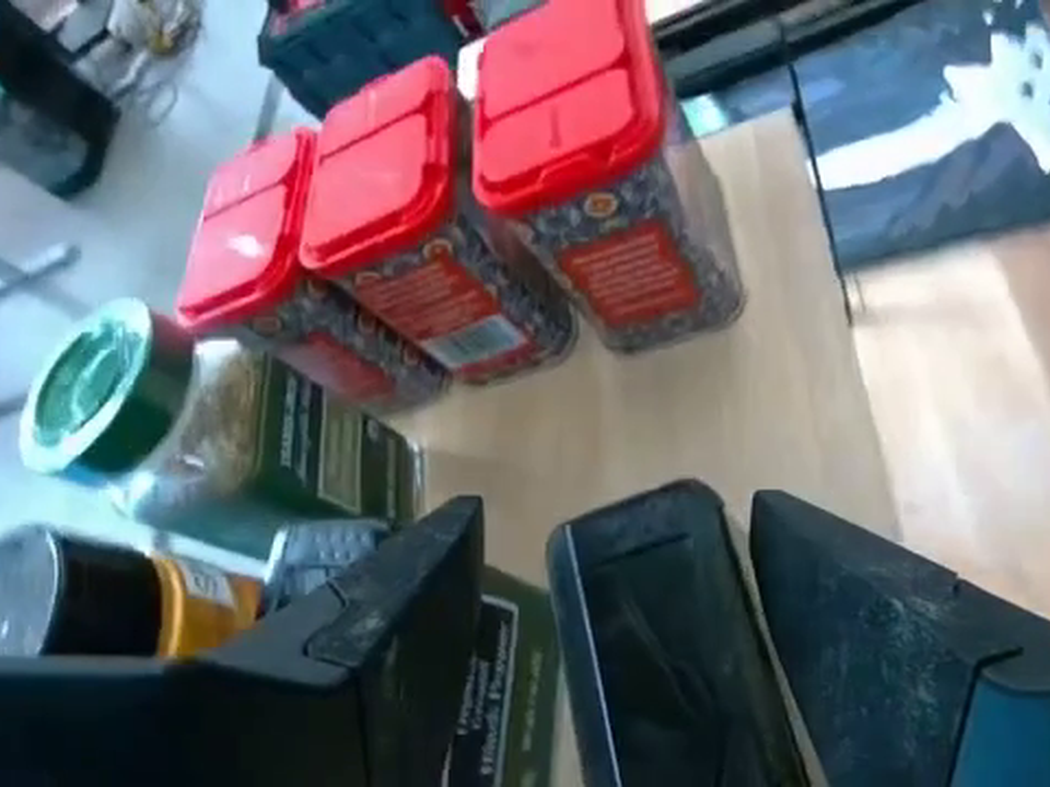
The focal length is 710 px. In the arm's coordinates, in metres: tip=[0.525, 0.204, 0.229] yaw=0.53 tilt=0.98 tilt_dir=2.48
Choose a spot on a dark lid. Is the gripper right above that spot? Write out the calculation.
Dark lid: at (62, 595)
Going straight down, the gripper lands at: (630, 527)
Gap right in the image ~ -0.105 m
Gap up in the image ~ -0.003 m
Image right, in the arm's axes = (cos(yaw), sin(yaw)) = (cos(0.53), sin(0.53)) = (0.863, 0.506)
Image up, in the arm's axes = (-sin(yaw), cos(yaw)) = (-0.506, 0.863)
Move = gap right * image right + gap up * image up = -0.105 * (0.863, 0.506) + (-0.003) * (-0.506, 0.863) = (-0.089, -0.056) m
Target = tip + move = (0.525, 0.204) + (-0.089, -0.056) = (0.436, 0.148) m
Length of the move = sqrt((-0.089)**2 + (-0.056)**2) = 0.105 m
Lined up (within 0.02 m)? 0.105 >= 0.02, so no
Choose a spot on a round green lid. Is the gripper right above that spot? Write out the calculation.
Round green lid: at (114, 405)
Going straight down, the gripper lands at: (630, 527)
Gap right in the image ~ -0.107 m
Gap up in the image ~ 0.039 m
Image right, in the arm's axes = (cos(yaw), sin(yaw)) = (cos(0.53), sin(0.53)) = (0.863, 0.506)
Image up, in the arm's axes = (-sin(yaw), cos(yaw)) = (-0.506, 0.863)
Move = gap right * image right + gap up * image up = -0.107 * (0.863, 0.506) + 0.039 * (-0.506, 0.863) = (-0.112, -0.020) m
Target = tip + move = (0.525, 0.204) + (-0.112, -0.020) = (0.413, 0.184) m
Length of the move = sqrt((-0.112)**2 + (-0.020)**2) = 0.114 m
Lined up (within 0.02 m)? 0.114 >= 0.02, so no
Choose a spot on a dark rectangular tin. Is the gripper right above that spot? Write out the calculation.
Dark rectangular tin: at (663, 635)
Going straight down, the gripper lands at: (630, 527)
Gap right in the image ~ 0.003 m
Gap up in the image ~ -0.016 m
Image right, in the arm's axes = (cos(yaw), sin(yaw)) = (cos(0.53), sin(0.53)) = (0.863, 0.506)
Image up, in the arm's axes = (-sin(yaw), cos(yaw)) = (-0.506, 0.863)
Move = gap right * image right + gap up * image up = 0.003 * (0.863, 0.506) + (-0.016) * (-0.506, 0.863) = (0.011, -0.012) m
Target = tip + move = (0.525, 0.204) + (0.011, -0.012) = (0.536, 0.192) m
Length of the move = sqrt(0.011**2 + (-0.012)**2) = 0.016 m
Lined up (within 0.02 m)? 0.016 < 0.02, so yes
